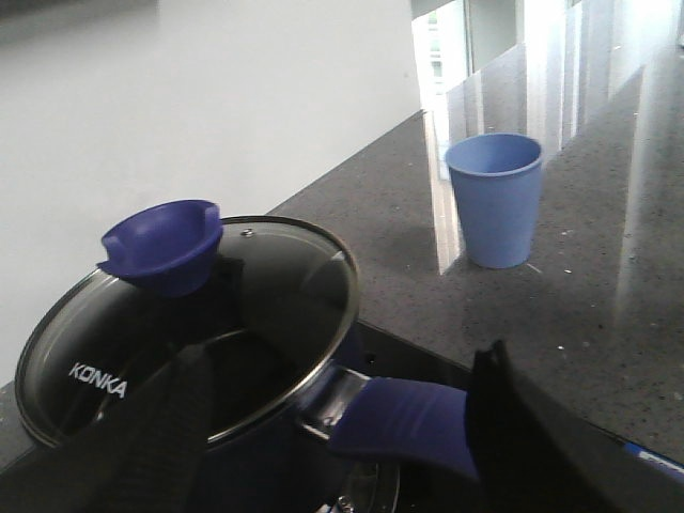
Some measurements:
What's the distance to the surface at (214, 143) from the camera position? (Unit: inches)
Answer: 22.1 inches from the camera.
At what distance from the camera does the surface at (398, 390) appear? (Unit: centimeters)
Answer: 20.0 centimeters from the camera.
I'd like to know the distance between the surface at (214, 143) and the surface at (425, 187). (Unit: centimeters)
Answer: Approximately 25.8 centimeters.
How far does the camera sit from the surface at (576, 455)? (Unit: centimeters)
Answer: Roughly 7.4 centimeters.
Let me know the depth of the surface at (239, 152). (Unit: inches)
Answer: The surface at (239, 152) sits about 23.3 inches away.
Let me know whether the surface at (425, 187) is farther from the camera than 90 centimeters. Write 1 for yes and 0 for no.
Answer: 0
